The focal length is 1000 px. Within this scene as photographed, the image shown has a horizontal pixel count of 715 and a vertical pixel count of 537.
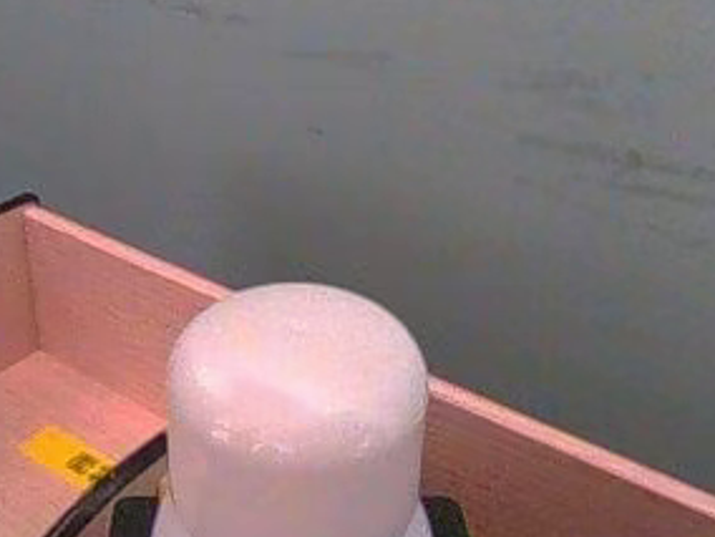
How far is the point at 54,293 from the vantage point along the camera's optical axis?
309 millimetres

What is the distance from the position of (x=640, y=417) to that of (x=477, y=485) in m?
0.10

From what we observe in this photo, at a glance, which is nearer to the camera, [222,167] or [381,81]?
[381,81]

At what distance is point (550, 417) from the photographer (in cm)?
34.3

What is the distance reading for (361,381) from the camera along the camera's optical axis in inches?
4.79

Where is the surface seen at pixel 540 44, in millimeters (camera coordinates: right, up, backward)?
(51, 64, -288)

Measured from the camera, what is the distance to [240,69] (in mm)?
351

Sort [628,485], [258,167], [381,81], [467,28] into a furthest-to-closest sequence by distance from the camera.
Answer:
[258,167] > [381,81] > [467,28] > [628,485]

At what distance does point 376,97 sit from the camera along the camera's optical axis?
0.33 meters

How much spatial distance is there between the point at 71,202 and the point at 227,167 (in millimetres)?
101

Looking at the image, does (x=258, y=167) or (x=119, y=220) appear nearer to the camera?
(x=258, y=167)

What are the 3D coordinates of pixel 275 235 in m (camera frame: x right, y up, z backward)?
(-0.032, 0.013, -0.377)

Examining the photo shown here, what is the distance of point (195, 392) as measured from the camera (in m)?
0.12

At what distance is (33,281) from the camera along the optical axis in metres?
0.31

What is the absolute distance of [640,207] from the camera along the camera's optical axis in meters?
0.29

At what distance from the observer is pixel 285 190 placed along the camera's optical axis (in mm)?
365

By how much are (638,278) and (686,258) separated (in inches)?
0.64

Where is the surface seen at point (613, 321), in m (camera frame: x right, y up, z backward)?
(0.077, -0.016, -0.315)

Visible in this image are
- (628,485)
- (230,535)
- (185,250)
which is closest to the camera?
(230,535)

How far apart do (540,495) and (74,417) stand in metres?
0.15

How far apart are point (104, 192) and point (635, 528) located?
0.913ft

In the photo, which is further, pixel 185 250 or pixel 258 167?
pixel 185 250
